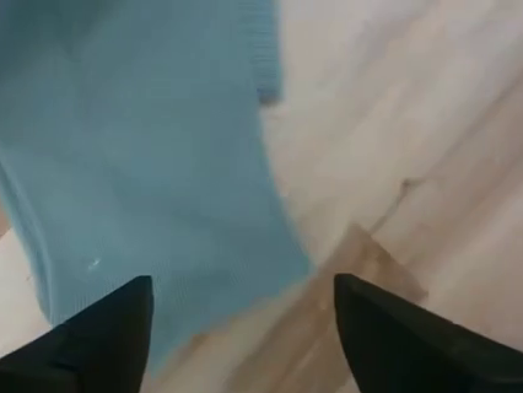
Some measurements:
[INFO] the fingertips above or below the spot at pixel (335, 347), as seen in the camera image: Above.
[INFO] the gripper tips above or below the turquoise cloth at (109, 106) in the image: Below.
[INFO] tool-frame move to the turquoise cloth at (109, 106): Left by 50mm, up by 46mm, forward by 63mm.
